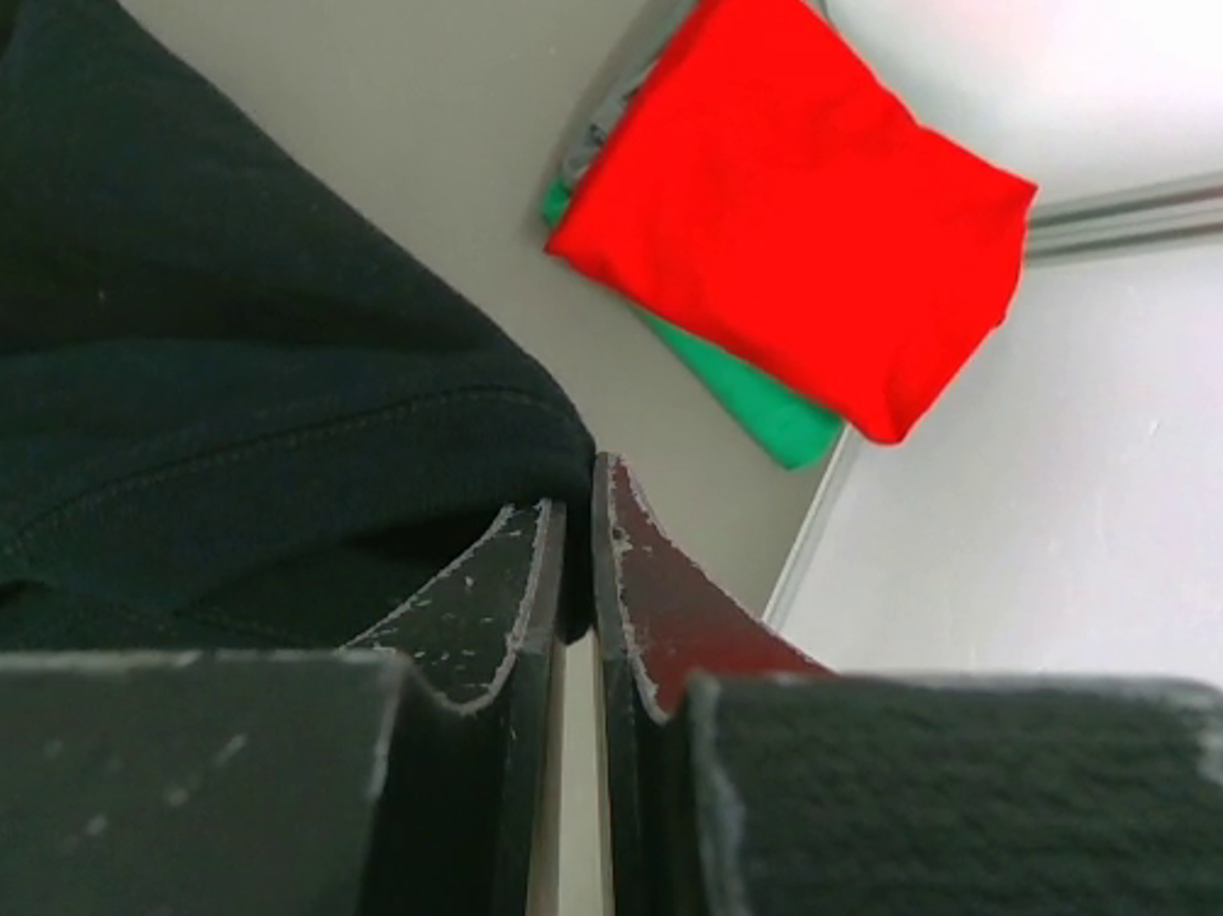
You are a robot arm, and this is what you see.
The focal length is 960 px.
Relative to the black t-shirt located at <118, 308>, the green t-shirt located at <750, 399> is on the right in the image.
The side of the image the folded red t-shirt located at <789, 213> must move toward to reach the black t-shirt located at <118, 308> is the left.
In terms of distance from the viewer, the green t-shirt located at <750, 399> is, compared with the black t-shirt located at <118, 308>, farther.
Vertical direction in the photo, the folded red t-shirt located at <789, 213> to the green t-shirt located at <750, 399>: down.
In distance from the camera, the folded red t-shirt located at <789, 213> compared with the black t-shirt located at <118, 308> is farther.
